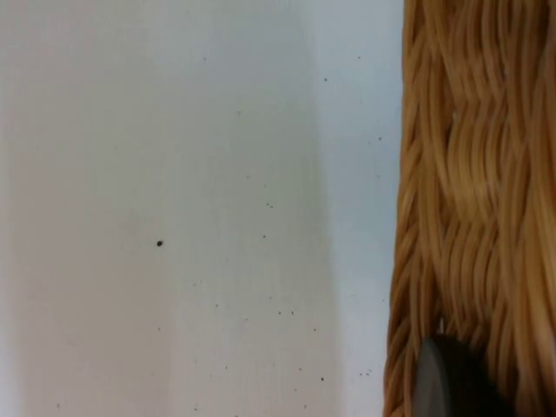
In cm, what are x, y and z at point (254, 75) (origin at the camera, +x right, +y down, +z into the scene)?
(-1.2, -6.4, 24.0)

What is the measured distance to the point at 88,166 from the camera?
0.208 meters

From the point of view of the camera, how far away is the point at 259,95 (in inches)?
9.46

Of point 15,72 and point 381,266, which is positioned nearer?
point 15,72

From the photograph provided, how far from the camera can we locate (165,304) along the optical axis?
0.221 m

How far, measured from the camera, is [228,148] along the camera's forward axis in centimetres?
23.4

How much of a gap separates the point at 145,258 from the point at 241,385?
7.0cm

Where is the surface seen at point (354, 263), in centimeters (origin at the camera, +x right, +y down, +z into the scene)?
(3.6, 2.2, 26.2)

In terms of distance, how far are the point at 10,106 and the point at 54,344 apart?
8.9 centimetres

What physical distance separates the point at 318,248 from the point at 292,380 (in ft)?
0.204

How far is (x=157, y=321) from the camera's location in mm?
219

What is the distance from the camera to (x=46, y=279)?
7.91 inches

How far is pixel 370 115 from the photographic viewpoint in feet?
0.872

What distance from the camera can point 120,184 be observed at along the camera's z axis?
21.3cm

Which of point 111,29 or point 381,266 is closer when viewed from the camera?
point 111,29

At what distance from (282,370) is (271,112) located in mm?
118

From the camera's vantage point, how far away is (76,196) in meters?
0.206

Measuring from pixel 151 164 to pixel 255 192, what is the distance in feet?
0.156

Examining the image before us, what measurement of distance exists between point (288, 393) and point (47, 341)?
0.106 meters

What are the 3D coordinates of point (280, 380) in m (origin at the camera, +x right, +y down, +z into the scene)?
(-0.001, 0.074, 0.243)
